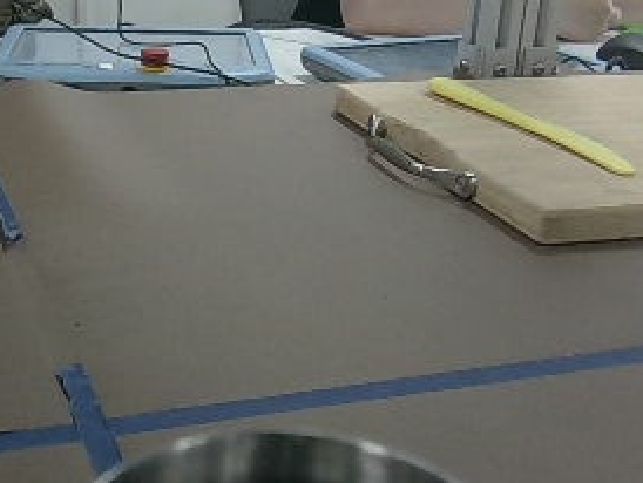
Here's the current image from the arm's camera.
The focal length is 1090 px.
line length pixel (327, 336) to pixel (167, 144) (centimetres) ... 24.5
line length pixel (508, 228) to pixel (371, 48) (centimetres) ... 76.4
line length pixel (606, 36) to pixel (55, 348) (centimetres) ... 131.3
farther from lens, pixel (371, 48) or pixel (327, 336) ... pixel (371, 48)
